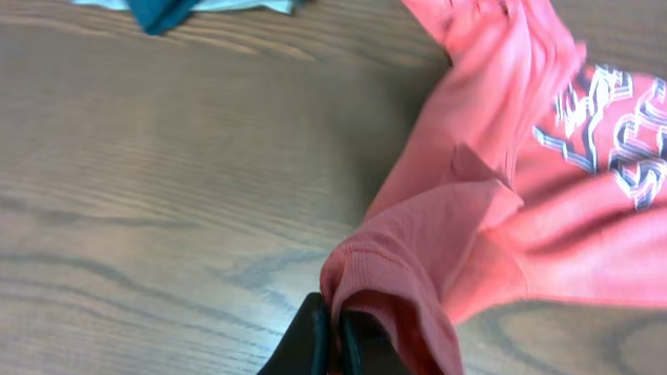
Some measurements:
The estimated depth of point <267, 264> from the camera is 302 mm.
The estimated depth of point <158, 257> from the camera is 309 mm.
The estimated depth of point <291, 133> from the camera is 327 mm.
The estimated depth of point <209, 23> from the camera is 359 mm.
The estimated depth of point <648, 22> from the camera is 329 mm.
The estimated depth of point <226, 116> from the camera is 335 mm.
